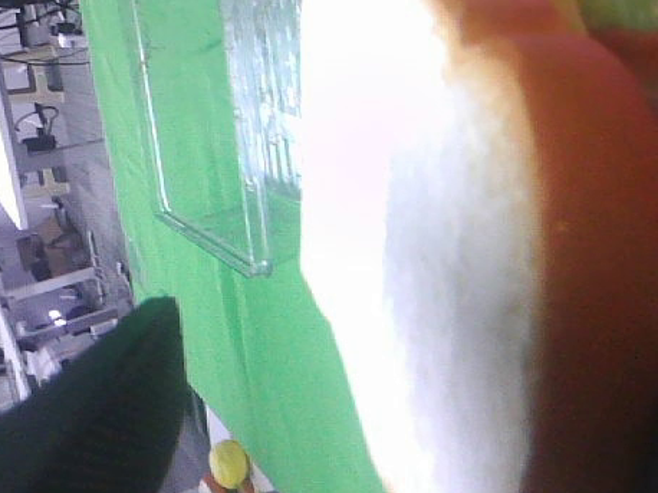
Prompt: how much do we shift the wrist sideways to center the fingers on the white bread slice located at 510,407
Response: Right 0.018 m.

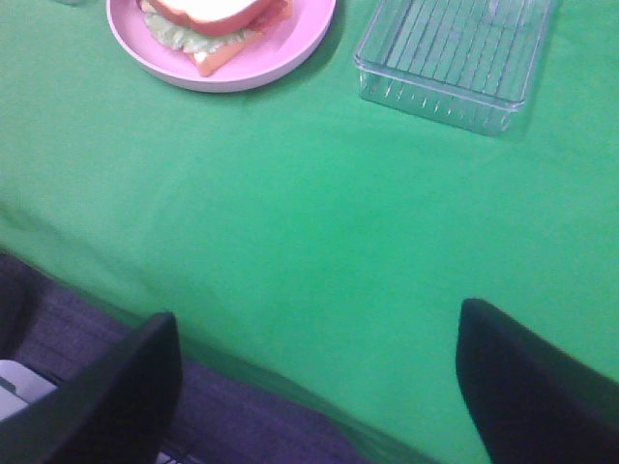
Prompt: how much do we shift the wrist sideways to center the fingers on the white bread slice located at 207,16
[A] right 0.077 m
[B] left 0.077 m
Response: [B] left 0.077 m

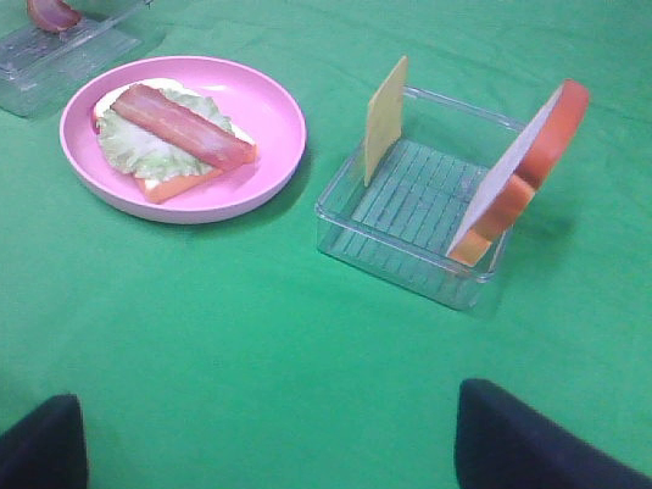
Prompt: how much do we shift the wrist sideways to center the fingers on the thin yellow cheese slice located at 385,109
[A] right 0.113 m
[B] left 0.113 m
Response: [A] right 0.113 m

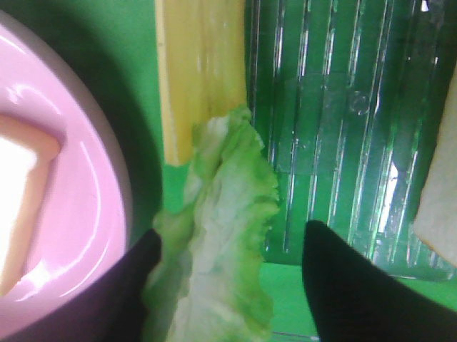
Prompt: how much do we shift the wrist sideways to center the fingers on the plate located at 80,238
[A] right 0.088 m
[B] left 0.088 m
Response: [B] left 0.088 m

